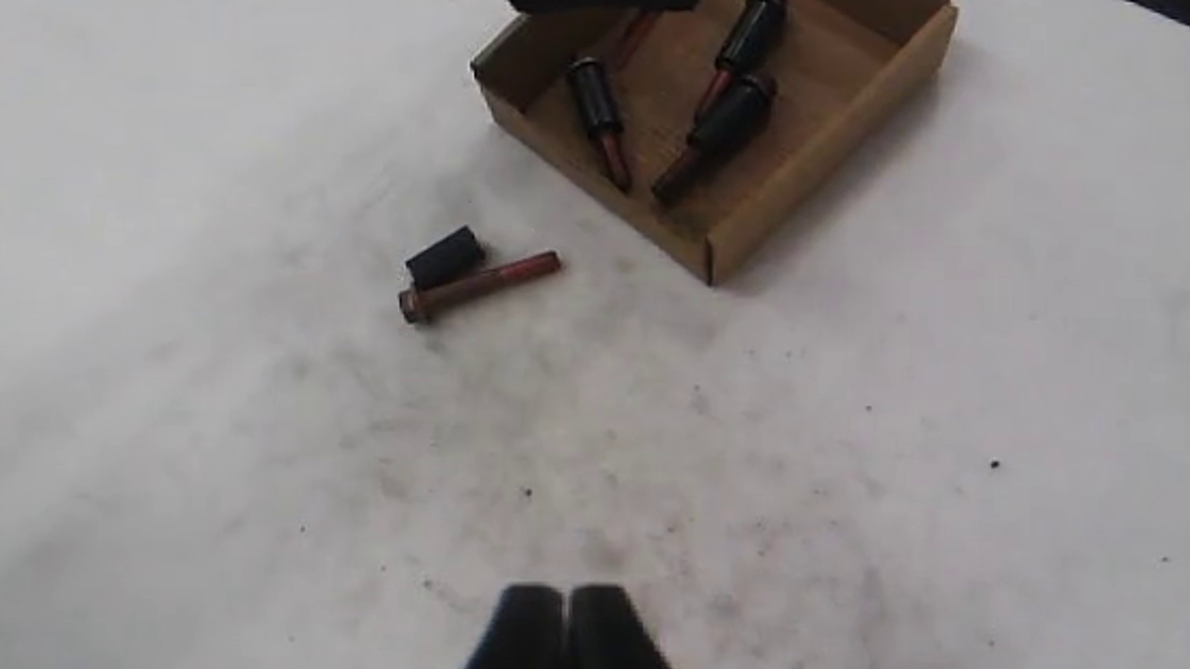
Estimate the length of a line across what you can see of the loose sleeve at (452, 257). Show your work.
Real size ≈ 3.5 cm
Opposite edges: (411, 282), (478, 242)
Size in the image = √((478 - 411)² + (282 - 242)²) = 78 px
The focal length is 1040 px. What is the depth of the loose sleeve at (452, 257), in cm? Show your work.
Distance = focal length × real size / size in the image = 1040 × 3.5 / 78 = 46.7 cm
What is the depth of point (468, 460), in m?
0.444
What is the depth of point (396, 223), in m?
0.501
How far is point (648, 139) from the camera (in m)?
0.489
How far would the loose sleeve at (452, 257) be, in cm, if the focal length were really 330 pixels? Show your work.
Distance = focal length × real size / size in the image = 330 × 3.5 / 78 = 14.8 cm
